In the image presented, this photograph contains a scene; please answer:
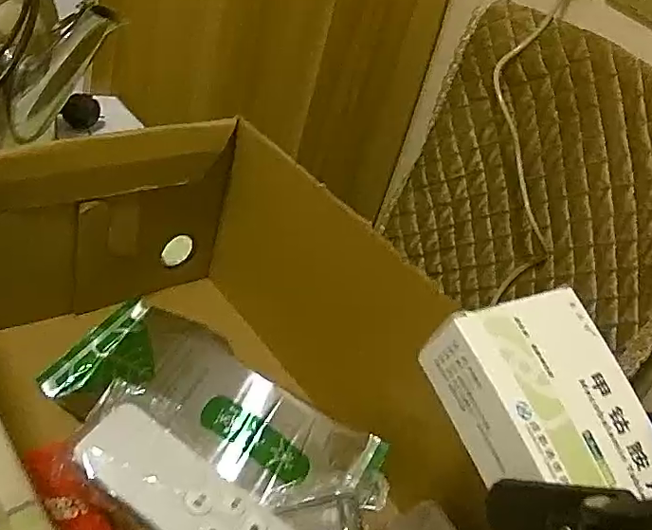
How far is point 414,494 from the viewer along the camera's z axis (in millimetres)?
376

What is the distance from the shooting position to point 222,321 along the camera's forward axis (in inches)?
18.82

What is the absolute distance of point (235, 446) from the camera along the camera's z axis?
12.83 inches

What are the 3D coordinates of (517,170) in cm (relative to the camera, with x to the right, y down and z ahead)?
(23.3, -11.7, 82.9)

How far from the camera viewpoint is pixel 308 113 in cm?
91.7

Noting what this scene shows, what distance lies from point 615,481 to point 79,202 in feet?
1.039

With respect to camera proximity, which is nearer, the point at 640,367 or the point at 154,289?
the point at 154,289

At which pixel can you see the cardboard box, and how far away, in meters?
(333, 261), 0.401 meters

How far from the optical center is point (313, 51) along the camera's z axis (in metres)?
0.859

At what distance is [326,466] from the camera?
1.100ft

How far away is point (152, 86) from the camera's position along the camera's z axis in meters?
0.754

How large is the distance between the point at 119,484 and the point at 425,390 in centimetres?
16.8

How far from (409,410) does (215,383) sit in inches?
4.11

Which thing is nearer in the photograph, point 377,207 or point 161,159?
point 161,159

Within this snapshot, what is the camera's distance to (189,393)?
0.351m

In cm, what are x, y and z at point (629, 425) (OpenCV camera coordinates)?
(11.0, 5.0, 23.0)

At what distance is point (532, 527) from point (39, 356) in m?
0.319

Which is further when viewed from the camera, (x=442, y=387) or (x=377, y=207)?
(x=377, y=207)
